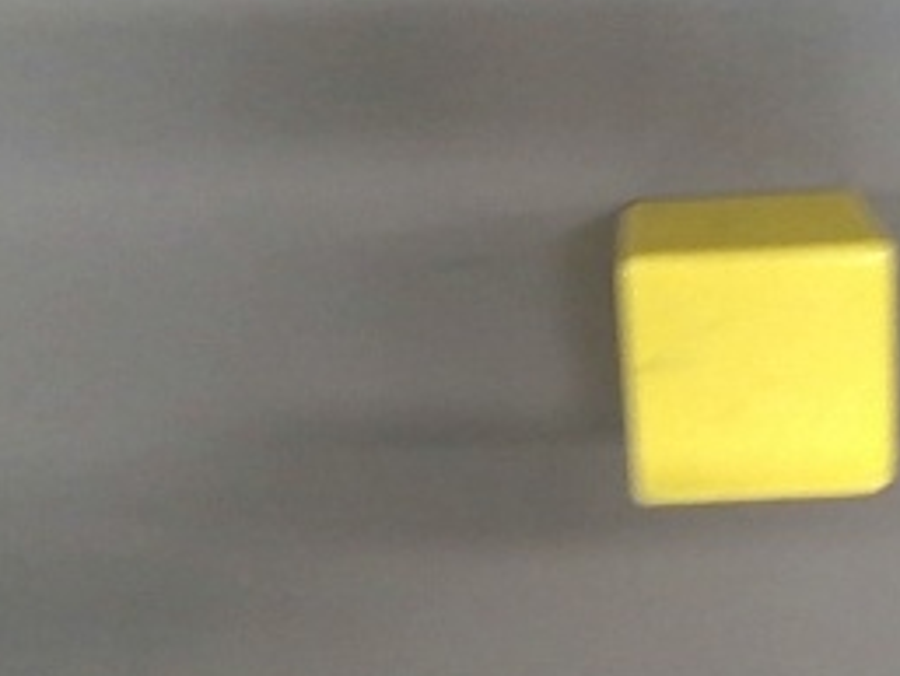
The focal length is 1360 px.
Estimate how far from the lens the yellow block is. Roughly is fine. 25 cm.
The yellow block less wide than 8 cm? Yes.
